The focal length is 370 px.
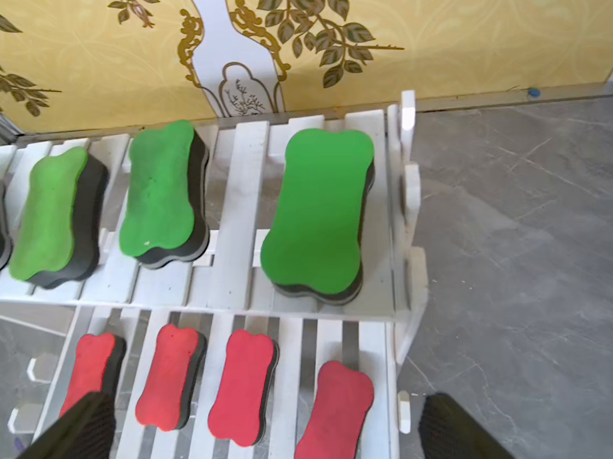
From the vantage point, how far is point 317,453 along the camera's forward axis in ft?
0.826

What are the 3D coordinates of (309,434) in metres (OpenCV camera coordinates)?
(0.000, 0.126, 0.257)

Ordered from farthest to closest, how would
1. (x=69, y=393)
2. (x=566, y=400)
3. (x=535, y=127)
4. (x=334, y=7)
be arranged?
(x=535, y=127) > (x=334, y=7) > (x=566, y=400) > (x=69, y=393)

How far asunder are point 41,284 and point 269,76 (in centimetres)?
44.2

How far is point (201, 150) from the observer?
0.192 metres

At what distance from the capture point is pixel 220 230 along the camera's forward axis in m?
0.182

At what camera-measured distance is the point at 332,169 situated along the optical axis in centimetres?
16.3

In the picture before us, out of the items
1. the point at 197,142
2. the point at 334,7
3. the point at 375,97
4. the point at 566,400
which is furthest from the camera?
the point at 375,97

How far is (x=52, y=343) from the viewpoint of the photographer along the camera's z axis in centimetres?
47.0

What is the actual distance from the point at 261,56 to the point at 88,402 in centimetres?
50.0

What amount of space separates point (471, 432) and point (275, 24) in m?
0.480

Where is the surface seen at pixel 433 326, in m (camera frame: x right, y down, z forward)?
(0.132, 0.095, 0.424)

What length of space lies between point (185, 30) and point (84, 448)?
0.505m

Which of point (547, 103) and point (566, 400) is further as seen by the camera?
point (547, 103)

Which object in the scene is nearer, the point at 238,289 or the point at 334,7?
the point at 238,289

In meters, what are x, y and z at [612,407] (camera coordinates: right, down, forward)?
(0.267, 0.146, 0.377)

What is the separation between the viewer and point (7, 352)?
47.3cm

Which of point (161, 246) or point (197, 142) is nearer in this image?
point (161, 246)

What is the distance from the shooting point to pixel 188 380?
288 mm

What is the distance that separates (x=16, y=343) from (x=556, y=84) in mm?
813

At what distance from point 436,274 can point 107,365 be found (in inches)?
13.79

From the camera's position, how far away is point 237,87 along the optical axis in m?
0.555

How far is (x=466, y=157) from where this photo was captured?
1.634 feet
